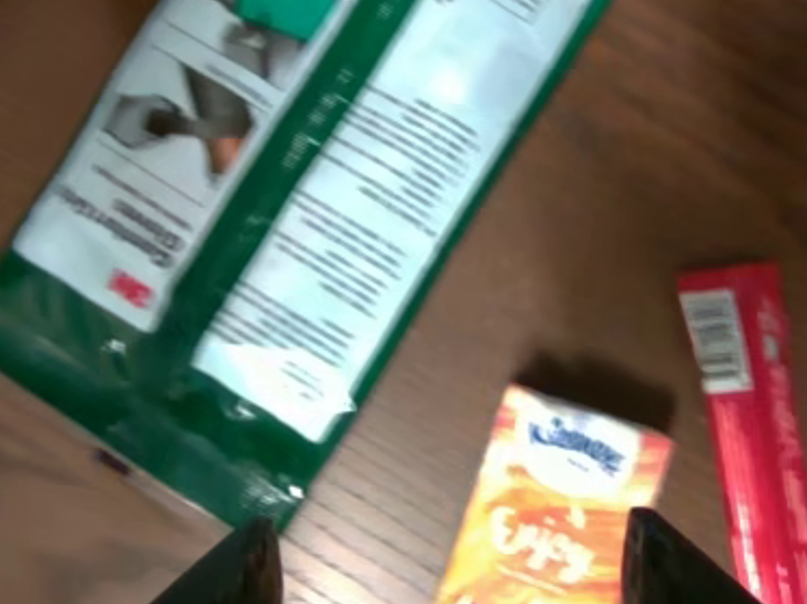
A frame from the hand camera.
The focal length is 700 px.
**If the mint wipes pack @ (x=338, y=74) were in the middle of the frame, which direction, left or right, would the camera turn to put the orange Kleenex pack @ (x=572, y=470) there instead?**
right

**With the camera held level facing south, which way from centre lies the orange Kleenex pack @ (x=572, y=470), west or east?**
west

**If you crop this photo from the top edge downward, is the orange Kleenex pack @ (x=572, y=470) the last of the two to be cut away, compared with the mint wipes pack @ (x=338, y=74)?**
yes

